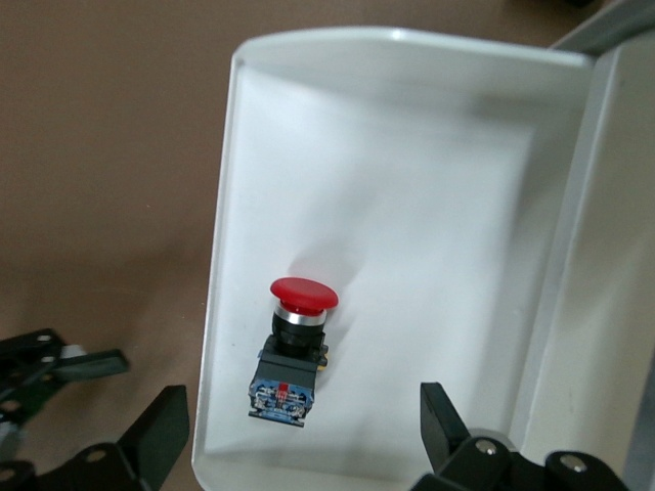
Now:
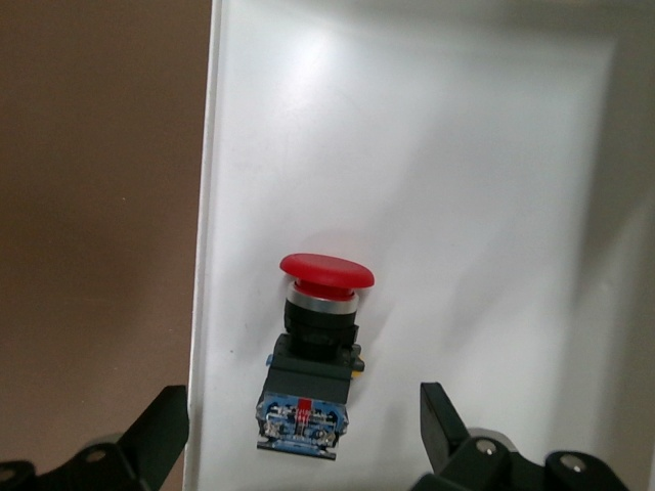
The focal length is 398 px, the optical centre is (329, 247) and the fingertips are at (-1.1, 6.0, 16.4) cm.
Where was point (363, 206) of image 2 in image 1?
[336, 242]
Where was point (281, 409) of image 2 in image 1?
[267, 389]
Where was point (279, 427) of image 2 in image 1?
[265, 401]
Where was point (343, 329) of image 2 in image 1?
[313, 336]
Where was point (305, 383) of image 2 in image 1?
[284, 372]
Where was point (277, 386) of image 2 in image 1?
[265, 373]
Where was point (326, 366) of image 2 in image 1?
[300, 361]
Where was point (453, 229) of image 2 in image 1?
[403, 263]
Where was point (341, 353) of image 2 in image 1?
[312, 352]
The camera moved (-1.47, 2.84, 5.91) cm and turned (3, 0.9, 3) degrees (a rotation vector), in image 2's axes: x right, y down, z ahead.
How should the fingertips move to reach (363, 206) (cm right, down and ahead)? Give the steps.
Same point in image 1: (336, 242)
Lens distortion: small
With the camera's turn undone = (336, 242) rotated by (-3, -0.9, -3) degrees = (330, 263)
Shift in y = 263 − 206 = 57 px
Pixels from centre = 263 − 247 = 16 px
Depth = (focal length × move down − pixels from centre × move ahead) / shift = (398 × 2.84 − 16 × 5.91) / 57 = (1130.32 − 94.56) / 57 = 1035.76 / 57 = 18.2 cm
Right of the camera = (x − centre x) × depth / focal length = (363 − 329) × 18.2 / 398 = 1.6 cm
Down from the camera = (y − centre y) × depth / focal length = (206 − 247) × 18.2 / 398 = -1.9 cm
Offset = (right, down, depth) − fingertips = (1.6, -1.9, 18.2) − (-1.1, 6.0, 16.4) = (2.7, -7.9, 1.8) cm
Would the fingertips close on that exact spot? no
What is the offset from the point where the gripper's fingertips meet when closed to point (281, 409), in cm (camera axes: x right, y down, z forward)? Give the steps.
Same point in image 1: (267, 389)
Lens distortion: small
With the camera's turn undone = (267, 389) rotated by (-3, -0.9, -3) degrees = (267, 417)
Shift in x = 267 − 281 = -14 px
Pixels from centre = 267 − 329 = -62 px
Depth = (focal length × move right − pixels from centre × move ahead) / shift = (398 × (-1.47) − (-62) × 5.91) / (-14) = (-585.06 − (-366.42)) / (-14) = -218.64 / (-14) = 15.6 cm
Right of the camera = (x − centre x) × depth / focal length = (281 − 329) × 15.6 / 398 = -1.9 cm
Down from the camera = (y − centre y) × depth / focal length = (409 − 247) × 15.6 / 398 = 6.3 cm
Offset = (right, down, depth) − fingertips = (-1.9, 6.3, 15.6) − (-1.1, 6.0, 16.4) = (-0.8, 0.3, -0.8) cm
Would the fingertips close on that exact spot? yes
